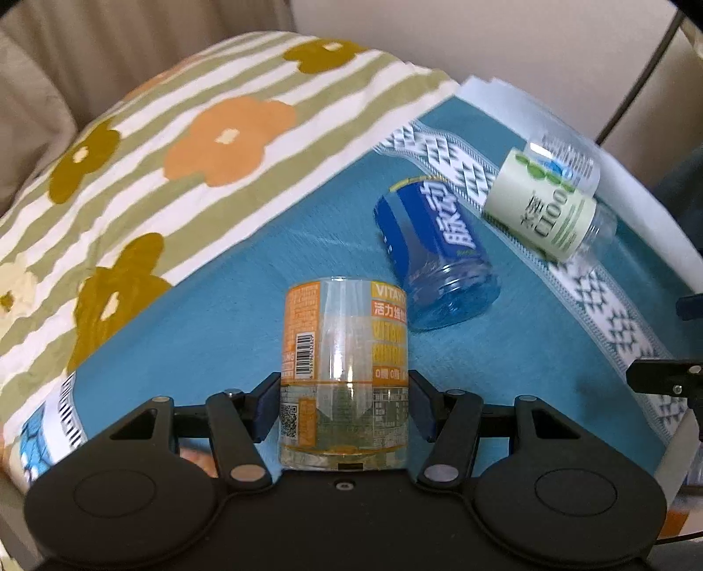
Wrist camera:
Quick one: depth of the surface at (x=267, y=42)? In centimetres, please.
approx. 76 centimeters

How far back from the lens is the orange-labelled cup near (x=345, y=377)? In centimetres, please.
approx. 12 centimeters

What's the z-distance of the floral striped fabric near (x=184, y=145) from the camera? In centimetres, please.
approx. 57 centimeters

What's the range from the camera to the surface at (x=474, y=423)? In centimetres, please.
approx. 8 centimeters

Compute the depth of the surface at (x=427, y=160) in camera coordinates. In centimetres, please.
approx. 29 centimeters

